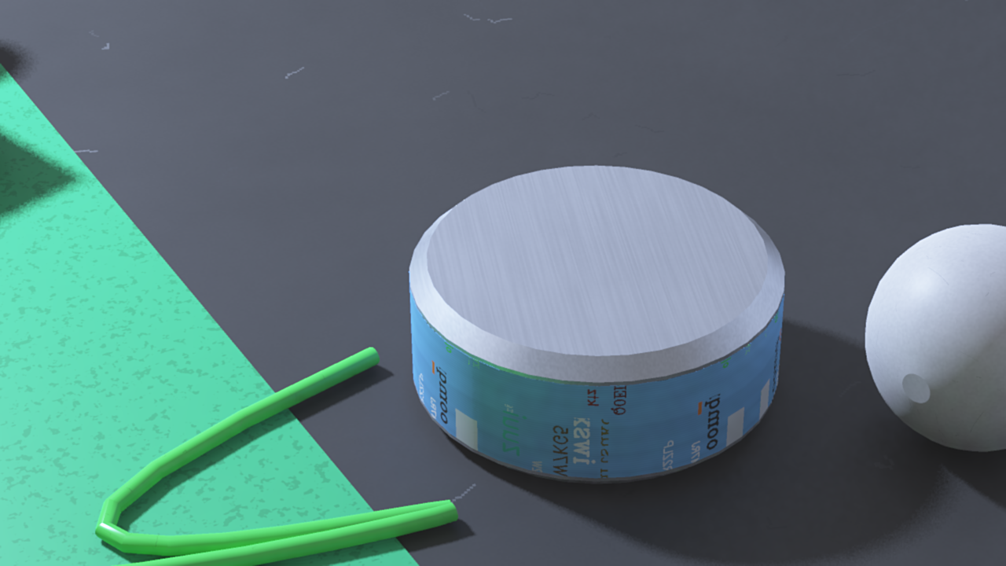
how far away is the surface at 794,523 from the camera in this shot
(in centimeters) Roughly is fine.
Approximately 50 cm.

i need the depth for the can near 596,323
(in centimeters) Roughly is fine.
Approximately 50 cm.

Which one is more distant from the lens: the surface at 854,410 or the surface at 830,45?
The surface at 830,45.

Estimate, in the real 3D scene, the distance from the can near 596,323 to the surface at 854,410. (in centimeters) Roughly is fine.
Approximately 7 cm.

Determine whether the surface at 974,9 is located at a distance greater than 200 cm from the camera.
No.

depth from camera for the surface at 948,211
(in centimeters) Roughly is fine.
Approximately 60 cm.

